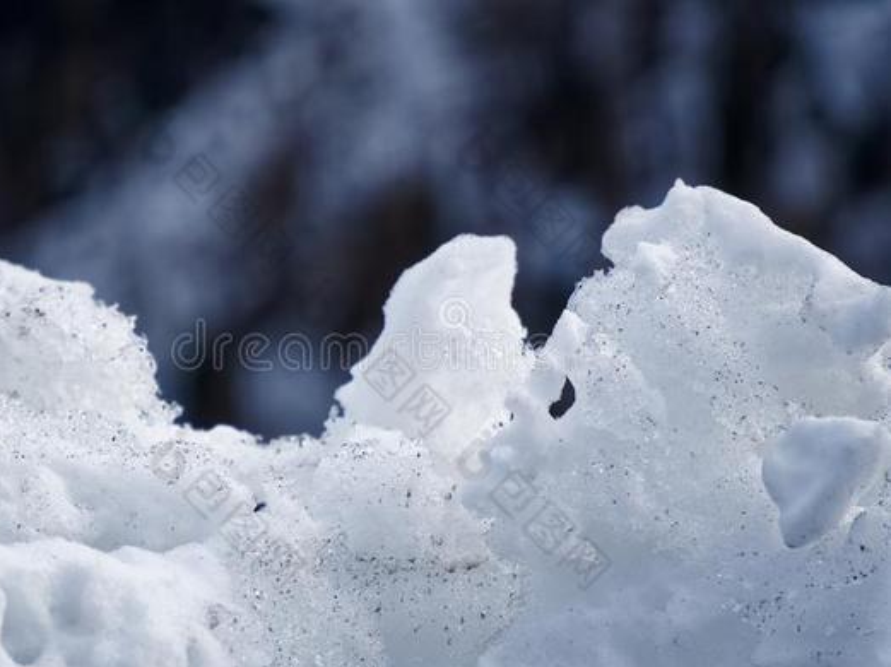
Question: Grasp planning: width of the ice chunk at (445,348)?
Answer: around 6.8 cm

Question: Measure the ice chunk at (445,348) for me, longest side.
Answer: around 10.0 cm

